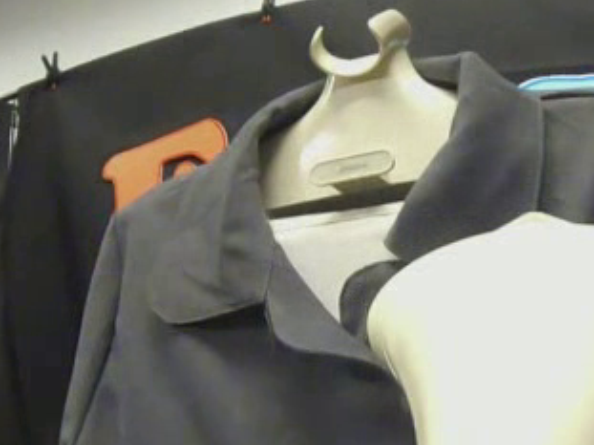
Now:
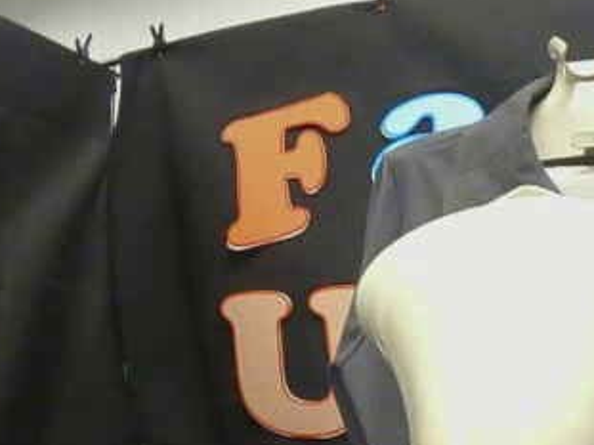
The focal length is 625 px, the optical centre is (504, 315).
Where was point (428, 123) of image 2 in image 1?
hidden
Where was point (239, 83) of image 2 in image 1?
[122, 113]
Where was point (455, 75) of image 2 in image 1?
hidden
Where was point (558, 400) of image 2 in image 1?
moved
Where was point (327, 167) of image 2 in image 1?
hidden
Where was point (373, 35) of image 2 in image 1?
[260, 49]
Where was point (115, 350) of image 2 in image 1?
[12, 404]
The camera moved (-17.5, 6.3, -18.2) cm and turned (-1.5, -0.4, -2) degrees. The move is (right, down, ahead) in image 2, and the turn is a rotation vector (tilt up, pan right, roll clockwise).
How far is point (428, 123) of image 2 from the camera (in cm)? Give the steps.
Same point in image 1: hidden, so can't triangulate
Depth ~ 121.2 cm
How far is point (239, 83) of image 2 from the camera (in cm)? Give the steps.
Same point in image 1: (122, 113)
Lens distortion: too large to triangulate
Depth ~ 126.6 cm
